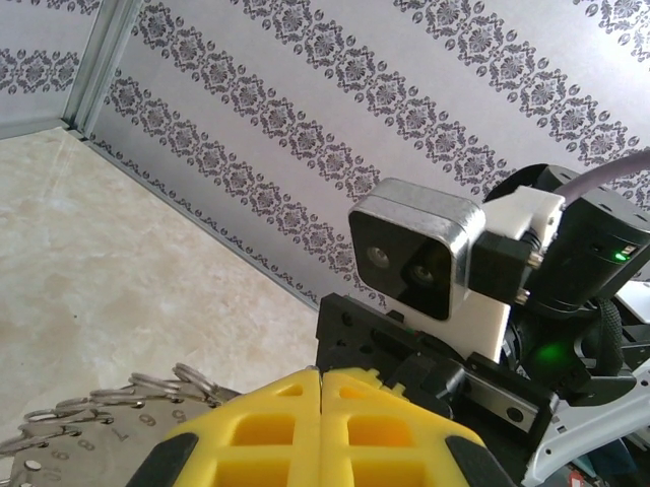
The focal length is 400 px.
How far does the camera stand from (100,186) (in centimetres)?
59.6

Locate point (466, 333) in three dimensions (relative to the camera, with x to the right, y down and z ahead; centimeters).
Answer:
(5.8, 3.4, 15.6)

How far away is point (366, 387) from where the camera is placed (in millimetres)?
83

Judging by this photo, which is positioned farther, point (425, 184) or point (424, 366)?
point (425, 184)

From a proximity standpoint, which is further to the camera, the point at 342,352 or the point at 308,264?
the point at 308,264

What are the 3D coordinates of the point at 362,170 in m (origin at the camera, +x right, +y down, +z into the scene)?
(0.073, -0.126, 0.667)

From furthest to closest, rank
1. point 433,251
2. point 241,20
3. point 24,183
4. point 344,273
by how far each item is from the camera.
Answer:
point 344,273
point 241,20
point 24,183
point 433,251

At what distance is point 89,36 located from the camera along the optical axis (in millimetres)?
627

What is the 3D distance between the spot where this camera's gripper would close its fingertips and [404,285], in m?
0.067

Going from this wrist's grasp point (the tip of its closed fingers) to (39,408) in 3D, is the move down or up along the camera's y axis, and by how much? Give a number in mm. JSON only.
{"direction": "down", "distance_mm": 106}

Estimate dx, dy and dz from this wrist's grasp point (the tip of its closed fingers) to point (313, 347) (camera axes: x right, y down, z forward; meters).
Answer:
(-0.008, 0.121, 0.524)

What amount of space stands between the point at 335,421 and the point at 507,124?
2.085ft

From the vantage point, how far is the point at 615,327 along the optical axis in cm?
22.0

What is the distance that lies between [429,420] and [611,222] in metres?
0.153

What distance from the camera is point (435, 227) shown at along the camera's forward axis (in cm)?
12.7

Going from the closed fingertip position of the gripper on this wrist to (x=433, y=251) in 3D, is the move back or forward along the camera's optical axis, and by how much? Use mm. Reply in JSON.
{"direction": "forward", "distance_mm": 36}

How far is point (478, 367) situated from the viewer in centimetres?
15.5

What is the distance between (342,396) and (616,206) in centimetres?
18.1

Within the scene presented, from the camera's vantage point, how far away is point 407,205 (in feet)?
0.451

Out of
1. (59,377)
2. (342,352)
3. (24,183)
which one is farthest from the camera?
(24,183)

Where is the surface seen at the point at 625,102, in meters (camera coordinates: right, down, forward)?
(0.434, -0.203, 0.558)

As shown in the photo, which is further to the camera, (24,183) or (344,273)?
(344,273)

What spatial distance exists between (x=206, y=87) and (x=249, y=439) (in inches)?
26.78

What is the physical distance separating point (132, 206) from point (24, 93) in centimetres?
23.0

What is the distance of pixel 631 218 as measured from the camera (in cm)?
17.9

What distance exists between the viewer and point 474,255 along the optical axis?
129 millimetres

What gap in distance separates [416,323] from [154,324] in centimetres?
39.2
